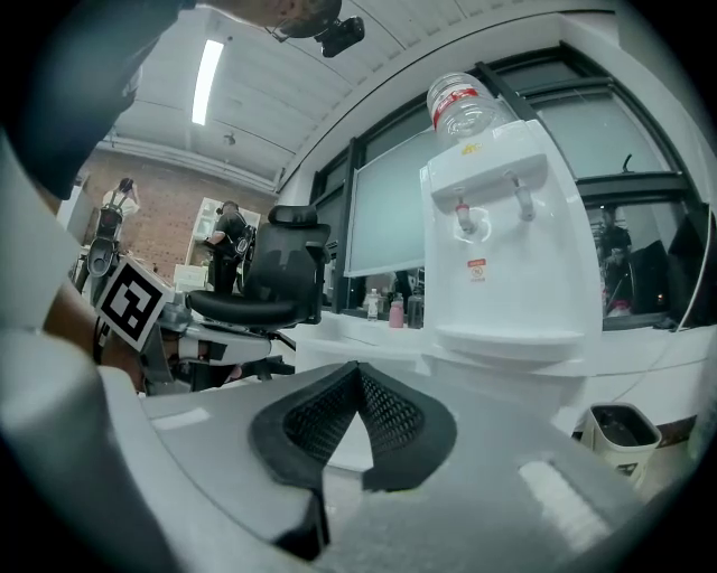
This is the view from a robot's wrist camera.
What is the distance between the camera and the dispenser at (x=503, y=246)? 0.8 ft.
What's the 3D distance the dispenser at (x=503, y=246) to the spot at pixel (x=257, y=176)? 11.2 ft.
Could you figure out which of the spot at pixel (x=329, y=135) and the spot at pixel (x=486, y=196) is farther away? The spot at pixel (x=329, y=135).
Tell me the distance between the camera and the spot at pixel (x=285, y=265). 3.2 ft.
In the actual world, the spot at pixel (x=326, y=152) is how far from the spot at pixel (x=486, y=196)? 8.2 ft.
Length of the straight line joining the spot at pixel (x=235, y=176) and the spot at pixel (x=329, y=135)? 5.9 ft.
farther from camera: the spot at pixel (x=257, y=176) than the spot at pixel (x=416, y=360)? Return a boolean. True
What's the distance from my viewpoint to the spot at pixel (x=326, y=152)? 6.6 ft.
